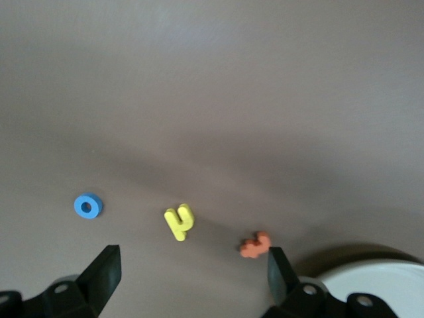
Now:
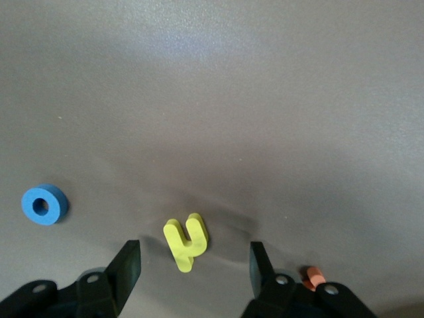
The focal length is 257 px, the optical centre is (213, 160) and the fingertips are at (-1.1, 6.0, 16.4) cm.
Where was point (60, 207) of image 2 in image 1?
[98, 206]
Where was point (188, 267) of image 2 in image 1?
[182, 237]
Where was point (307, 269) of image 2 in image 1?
[257, 232]
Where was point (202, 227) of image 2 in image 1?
[189, 212]
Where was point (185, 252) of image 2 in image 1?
[179, 228]
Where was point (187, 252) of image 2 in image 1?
[181, 228]
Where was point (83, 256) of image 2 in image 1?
[115, 236]
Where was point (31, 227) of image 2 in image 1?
[81, 221]
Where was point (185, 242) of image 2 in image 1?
[179, 222]
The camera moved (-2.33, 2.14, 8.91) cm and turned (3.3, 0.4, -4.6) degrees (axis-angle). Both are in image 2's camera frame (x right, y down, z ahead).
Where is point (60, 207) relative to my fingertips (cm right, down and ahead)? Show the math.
Match in image 1: (98, 206)
Lens distortion: small
Corrected for the turn = (98, 206) rotated by (-3.3, -0.4, 4.6) degrees = (91, 212)
Shift in x = 91 - 60 = 31 px
Pixels from centre = 91 - 213 = -122 px
Depth = (focal length * move right - pixels from centre * move ahead) / shift = (257 * (-2.33) - (-122) * 8.91) / 31 = (-598.81 - (-1087.02)) / 31 = 488.21 / 31 = 15.7 cm
Right of the camera = (x - centre x) * depth / focal length = (60 - 213) * 15.7 / 257 = -9.3 cm
Down from the camera = (y - centre y) * depth / focal length = (207 - 160) * 15.7 / 257 = 2.9 cm
From the fingertips = (right, down, depth) - fingertips = (-9.3, 2.9, 15.7) - (-1.1, 6.0, 16.4) = (-8.2, -3.1, -0.7) cm
Between the fingers? no
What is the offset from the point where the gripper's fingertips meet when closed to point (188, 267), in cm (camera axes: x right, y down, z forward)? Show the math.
Match in image 1: (182, 237)
Lens distortion: small
Corrected for the turn = (182, 237) rotated by (-3.3, -0.4, 4.6) degrees = (173, 251)
Shift in y = 251 - 267 = -16 px
Pixels from centre = 251 - 160 = 91 px
Depth = (focal length * move down - pixels from centre * move ahead) / shift = (257 * 2.14 - 91 * 8.91) / (-16) = (549.98 - 810.81) / (-16) = -260.83 / (-16) = 16.3 cm
Right of the camera = (x - centre x) * depth / focal length = (188 - 213) * 16.3 / 257 = -1.6 cm
Down from the camera = (y - centre y) * depth / focal length = (267 - 160) * 16.3 / 257 = 6.8 cm
From the fingertips = (right, down, depth) - fingertips = (-1.6, 6.8, 16.3) - (-1.1, 6.0, 16.4) = (-0.5, 0.8, -0.1) cm
Between the fingers? yes
